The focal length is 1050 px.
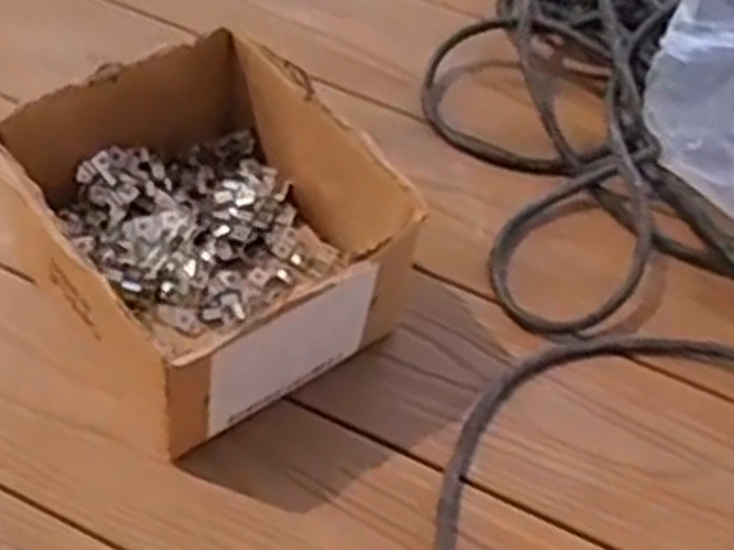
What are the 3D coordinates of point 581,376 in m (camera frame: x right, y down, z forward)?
(0.141, 0.069, 0.724)

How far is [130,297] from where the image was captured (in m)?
0.68

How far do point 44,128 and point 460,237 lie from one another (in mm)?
305

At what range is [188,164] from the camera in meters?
0.74

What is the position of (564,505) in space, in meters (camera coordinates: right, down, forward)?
(0.121, 0.144, 0.664)

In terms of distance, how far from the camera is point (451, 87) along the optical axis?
874 millimetres

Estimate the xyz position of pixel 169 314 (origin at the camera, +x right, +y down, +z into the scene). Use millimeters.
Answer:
(-130, 26, 680)

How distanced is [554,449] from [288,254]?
218mm

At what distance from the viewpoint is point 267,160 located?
0.76m

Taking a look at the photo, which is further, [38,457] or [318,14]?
[318,14]

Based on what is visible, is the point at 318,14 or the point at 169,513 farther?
the point at 318,14

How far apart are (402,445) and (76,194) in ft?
0.92

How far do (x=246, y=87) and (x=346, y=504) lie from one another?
29.4cm

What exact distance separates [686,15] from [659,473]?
336 millimetres

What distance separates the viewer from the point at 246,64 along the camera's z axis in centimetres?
72.5

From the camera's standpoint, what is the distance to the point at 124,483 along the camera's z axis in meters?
0.63

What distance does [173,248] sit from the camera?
68.9 cm

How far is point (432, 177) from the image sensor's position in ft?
2.68

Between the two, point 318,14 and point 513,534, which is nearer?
point 513,534

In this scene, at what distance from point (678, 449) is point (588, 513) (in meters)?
0.08

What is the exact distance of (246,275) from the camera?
701 millimetres
